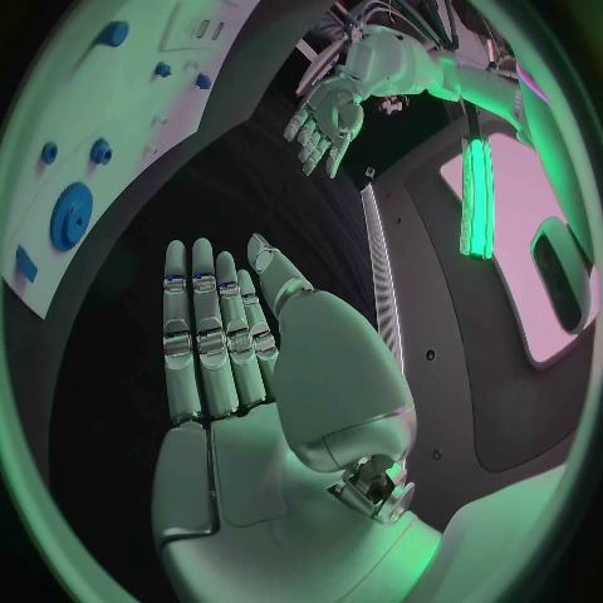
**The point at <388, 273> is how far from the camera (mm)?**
I'd say 1629 millimeters.

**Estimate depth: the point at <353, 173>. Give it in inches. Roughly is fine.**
I'd say 96 inches.

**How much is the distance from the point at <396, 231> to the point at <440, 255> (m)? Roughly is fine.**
Straight line: 0.64 meters.

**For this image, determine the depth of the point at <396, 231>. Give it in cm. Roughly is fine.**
176 centimeters.

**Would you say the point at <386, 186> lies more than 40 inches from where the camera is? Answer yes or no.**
Yes

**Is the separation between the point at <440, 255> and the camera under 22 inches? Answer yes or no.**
No

